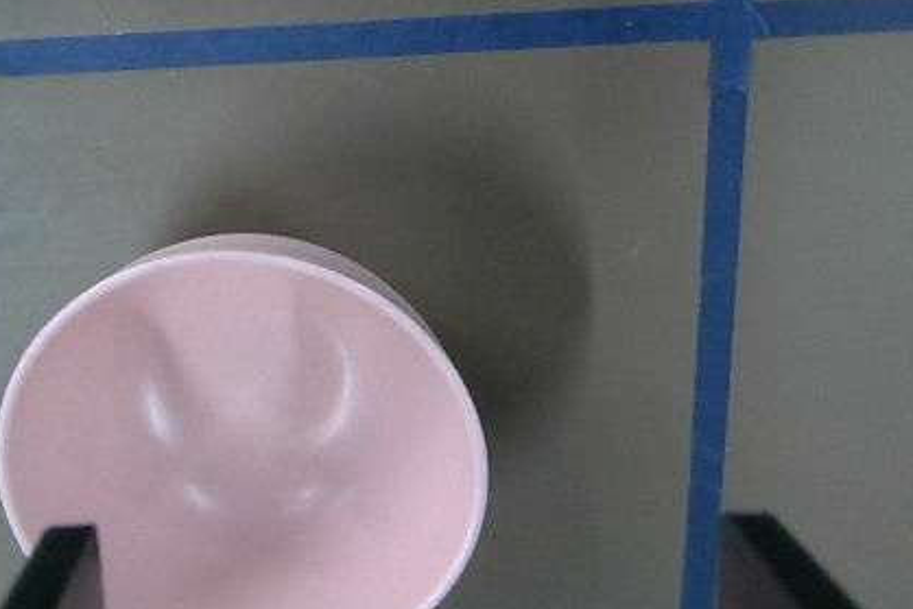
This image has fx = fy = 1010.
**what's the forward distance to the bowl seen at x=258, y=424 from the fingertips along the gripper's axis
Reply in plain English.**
Still 0.134 m.

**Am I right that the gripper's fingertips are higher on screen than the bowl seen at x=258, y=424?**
No.

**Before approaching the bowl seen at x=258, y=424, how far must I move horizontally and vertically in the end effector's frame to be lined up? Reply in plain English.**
It's 0.033 m left and 0.029 m down.

